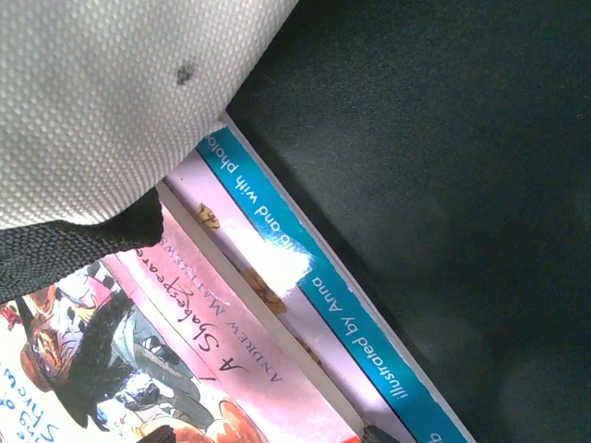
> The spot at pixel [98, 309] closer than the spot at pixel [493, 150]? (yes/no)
no
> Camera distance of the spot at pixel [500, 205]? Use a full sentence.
From the look of it, the spot at pixel [500, 205] is 8.3cm from the camera.
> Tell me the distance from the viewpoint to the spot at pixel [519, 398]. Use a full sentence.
In camera coordinates, the spot at pixel [519, 398] has a depth of 9.2cm.
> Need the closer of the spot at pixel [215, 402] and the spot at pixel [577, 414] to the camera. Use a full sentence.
Of the spot at pixel [215, 402] and the spot at pixel [577, 414], the lower depth value goes to the spot at pixel [577, 414].
